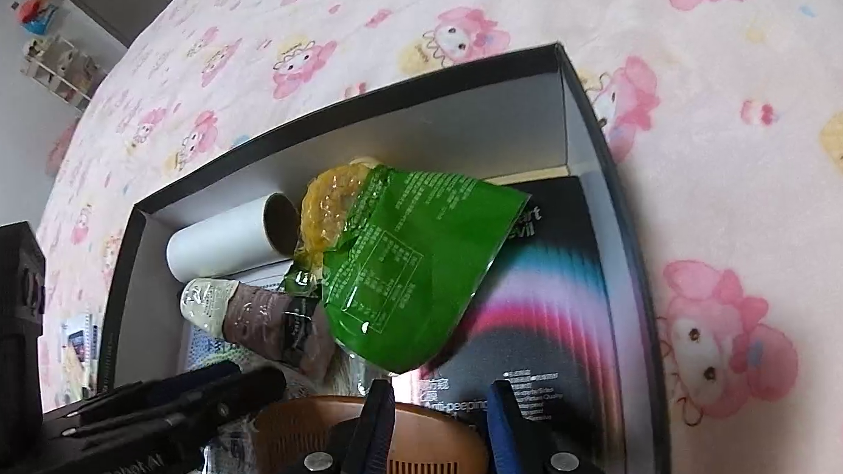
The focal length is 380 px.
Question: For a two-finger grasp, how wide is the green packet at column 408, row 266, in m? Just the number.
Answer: 0.064

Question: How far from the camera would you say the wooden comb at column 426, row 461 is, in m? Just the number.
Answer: 0.147

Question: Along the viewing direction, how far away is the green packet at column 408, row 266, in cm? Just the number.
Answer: 15.3

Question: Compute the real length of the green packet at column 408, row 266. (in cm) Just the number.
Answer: 9.1

